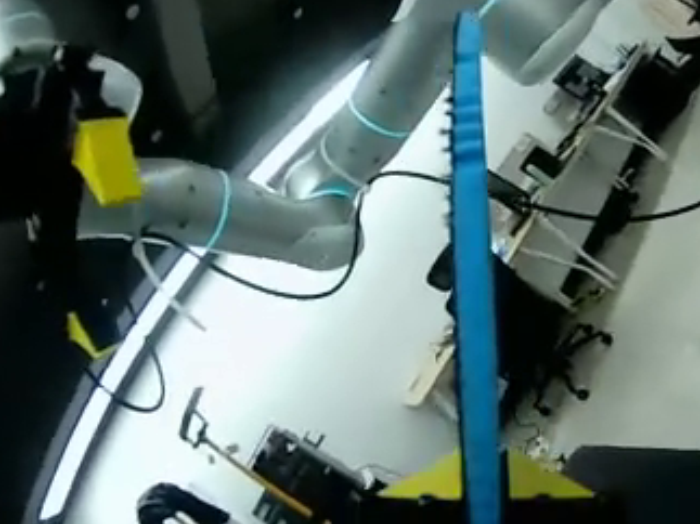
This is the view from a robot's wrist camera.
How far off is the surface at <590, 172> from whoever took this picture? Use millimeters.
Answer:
Around 3590 millimeters.
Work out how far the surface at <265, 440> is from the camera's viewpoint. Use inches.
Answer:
106.5 inches.
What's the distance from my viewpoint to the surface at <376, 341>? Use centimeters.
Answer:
318.3 centimeters or so.
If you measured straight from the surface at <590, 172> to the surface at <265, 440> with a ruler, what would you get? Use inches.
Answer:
Roughly 134.2 inches.
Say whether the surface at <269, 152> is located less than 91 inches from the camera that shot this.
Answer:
No
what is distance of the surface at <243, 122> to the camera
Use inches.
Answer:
Its depth is about 136.6 inches.
